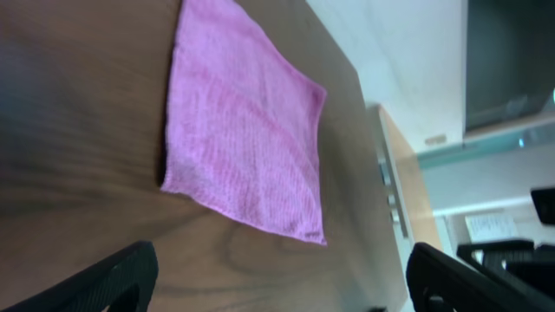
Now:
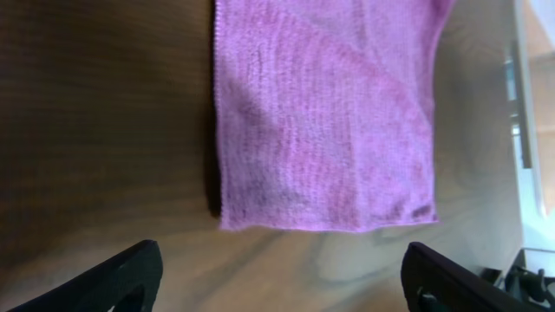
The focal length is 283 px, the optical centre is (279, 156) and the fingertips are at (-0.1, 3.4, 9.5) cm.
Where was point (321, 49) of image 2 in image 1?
[236, 102]
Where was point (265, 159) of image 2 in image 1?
[196, 158]
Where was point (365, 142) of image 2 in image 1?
[267, 170]
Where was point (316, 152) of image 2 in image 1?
[231, 163]
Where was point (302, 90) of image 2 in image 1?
[223, 123]
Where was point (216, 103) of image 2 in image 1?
[168, 111]
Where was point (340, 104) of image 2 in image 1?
[249, 140]
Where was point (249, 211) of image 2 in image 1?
[184, 178]
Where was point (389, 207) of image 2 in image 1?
[286, 223]
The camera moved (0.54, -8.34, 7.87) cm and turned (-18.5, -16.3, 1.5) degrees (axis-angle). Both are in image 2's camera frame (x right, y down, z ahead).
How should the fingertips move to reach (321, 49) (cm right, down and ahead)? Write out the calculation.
Match in image 1: (236, 102)
Lens distortion: small
With the camera's turn undone = (236, 102) rotated by (18.5, 16.3, -1.5) degrees = (315, -3)
Disparity in y = -3 - 49 = -52 px
Pixels from centre = -3 - 156 = -159 px
Depth = (focal length × move down - pixels from centre × move ahead) / disparity = (283 × (-8.34) - (-159) × 7.87) / (-52) = (-2360.22 - (-1251.33)) / (-52) = -1108.89 / (-52) = 21.3 cm
Right of the camera = (x - centre x) × depth / focal length = (321 - 279) × 21.3 / 283 = 3.2 cm
Down from the camera = (y - centre y) × depth / focal length = (49 - 156) × 21.3 / 283 = -8.1 cm
From the fingertips = (right, down, depth) - fingertips = (3.2, -8.1, 21.3) - (-0.1, 3.4, 9.5) = (3.3, -11.5, 11.8) cm
Would the fingertips close on that exact spot? no
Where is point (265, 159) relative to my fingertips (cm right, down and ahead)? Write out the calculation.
Match in image 1: (196, 158)
Lens distortion: small
With the camera's turn undone = (196, 158) rotated by (18.5, 16.3, -1.5) degrees = (276, 66)
Disparity in y = 66 - 159 = -93 px
Pixels from centre = 66 - 156 = -90 px
Depth = (focal length × move down - pixels from centre × move ahead) / disparity = (283 × (-8.34) - (-90) × 7.87) / (-93) = (-2360.22 - (-708.3)) / (-93) = -1651.92 / (-93) = 17.8 cm
Right of the camera = (x - centre x) × depth / focal length = (265 - 279) × 17.8 / 283 = -0.9 cm
Down from the camera = (y - centre y) × depth / focal length = (159 - 156) × 17.8 / 283 = 0.2 cm
From the fingertips = (right, down, depth) - fingertips = (-0.9, 0.2, 17.8) - (-0.1, 3.4, 9.5) = (-0.8, -3.2, 8.3) cm
Would the fingertips close on that exact spot? no
